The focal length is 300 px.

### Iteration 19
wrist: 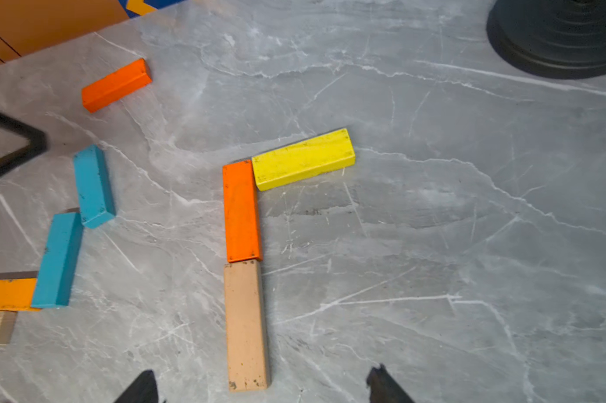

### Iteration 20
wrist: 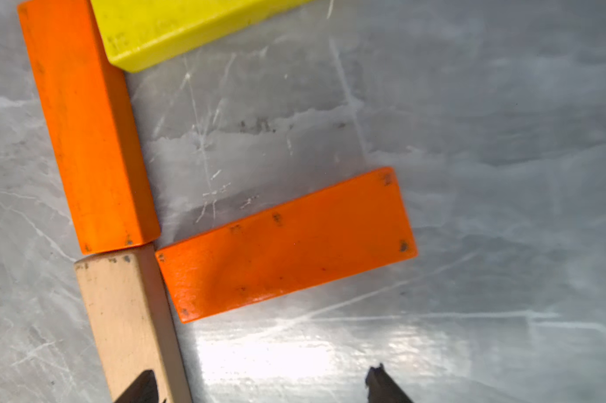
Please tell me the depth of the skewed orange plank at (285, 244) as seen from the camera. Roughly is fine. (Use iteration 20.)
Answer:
4 inches

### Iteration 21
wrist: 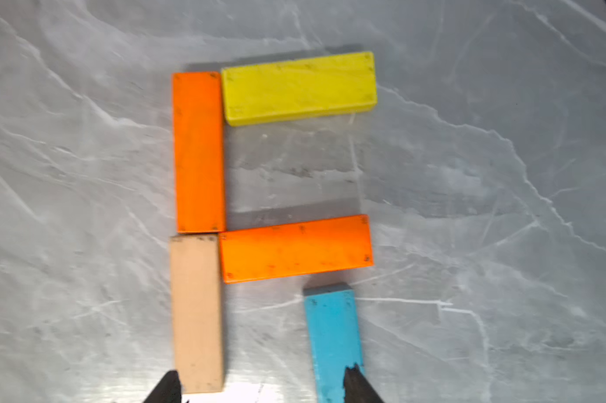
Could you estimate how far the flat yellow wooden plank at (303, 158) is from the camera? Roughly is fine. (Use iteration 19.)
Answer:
10 inches

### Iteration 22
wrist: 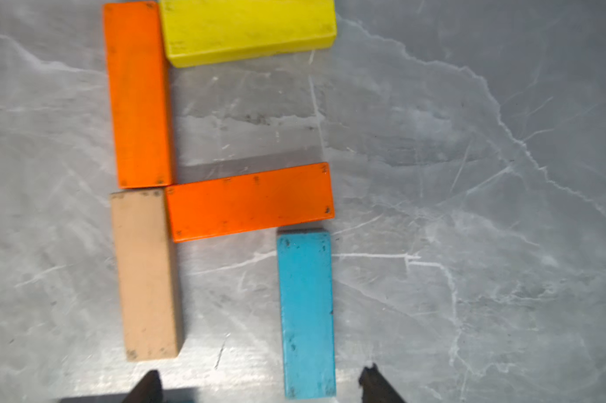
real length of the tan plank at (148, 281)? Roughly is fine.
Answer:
4 inches
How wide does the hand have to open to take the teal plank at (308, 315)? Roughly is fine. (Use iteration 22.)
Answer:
1 inch
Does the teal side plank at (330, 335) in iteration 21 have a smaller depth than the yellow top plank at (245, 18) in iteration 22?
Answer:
no
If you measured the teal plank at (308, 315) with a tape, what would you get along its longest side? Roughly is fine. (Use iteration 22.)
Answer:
4 inches
